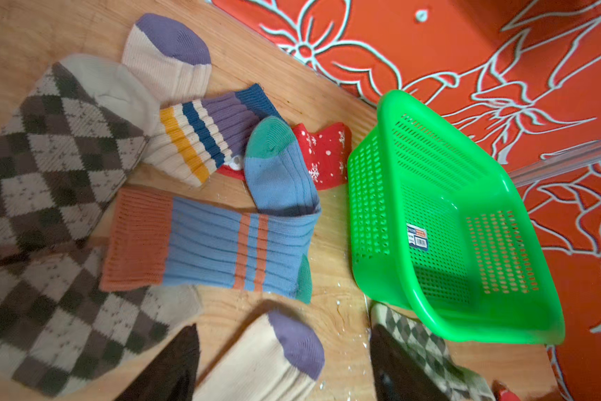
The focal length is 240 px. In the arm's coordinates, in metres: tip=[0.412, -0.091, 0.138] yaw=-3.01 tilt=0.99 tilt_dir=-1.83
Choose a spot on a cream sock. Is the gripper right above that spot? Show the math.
Cream sock: pixel (260, 383)
Where the gripper would land: (205, 326)
Gap right in the image ≈ 0.047 m
Gap up in the image ≈ -0.040 m
Image right, in the arm's axes = (cos(yaw), sin(yaw)) = (cos(-3.01), sin(-3.01)) = (-0.991, -0.131)
Image up, in the arm's axes = (-sin(yaw), cos(yaw)) = (0.131, -0.991)
Move = gap right * image right + gap up * image up = 0.047 * (-0.991, -0.131) + (-0.040) * (0.131, -0.991) = (-0.052, 0.033) m
Target = tip + move = (0.412, -0.091) + (-0.052, 0.033) = (0.360, -0.058) m
Length of the move = sqrt((-0.052)^2 + 0.033^2) = 0.062 m
Lined up (within 0.02 m)? 0.062 >= 0.02, so no
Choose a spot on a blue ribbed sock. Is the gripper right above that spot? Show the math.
Blue ribbed sock: pixel (283, 190)
Where the gripper would land: (205, 326)
Gap right in the image ≈ 0.062 m
Gap up in the image ≈ 0.122 m
Image right, in the arm's axes = (cos(yaw), sin(yaw)) = (cos(-3.01), sin(-3.01)) = (-0.991, -0.131)
Image up, in the arm's axes = (-sin(yaw), cos(yaw)) = (0.131, -0.991)
Move = gap right * image right + gap up * image up = 0.062 * (-0.991, -0.131) + 0.122 * (0.131, -0.991) = (-0.045, -0.129) m
Target = tip + move = (0.412, -0.091) + (-0.045, -0.129) = (0.367, -0.220) m
Length of the move = sqrt((-0.045)^2 + (-0.129)^2) = 0.137 m
Lined up (within 0.02 m)? 0.137 >= 0.02, so no
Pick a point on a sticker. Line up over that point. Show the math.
Sticker: pixel (418, 241)
Where the gripper would land: (205, 326)
Gap right in the image ≈ 0.322 m
Gap up in the image ≈ 0.109 m
Image right, in the arm's axes = (cos(yaw), sin(yaw)) = (cos(-3.01), sin(-3.01)) = (-0.991, -0.131)
Image up, in the arm's axes = (-sin(yaw), cos(yaw)) = (0.131, -0.991)
Move = gap right * image right + gap up * image up = 0.322 * (-0.991, -0.131) + 0.109 * (0.131, -0.991) = (-0.305, -0.150) m
Target = tip + move = (0.412, -0.091) + (-0.305, -0.150) = (0.107, -0.241) m
Length of the move = sqrt((-0.305)^2 + (-0.150)^2) = 0.340 m
Lined up to begin with (within 0.02 m)? 0.340 >= 0.02, so no
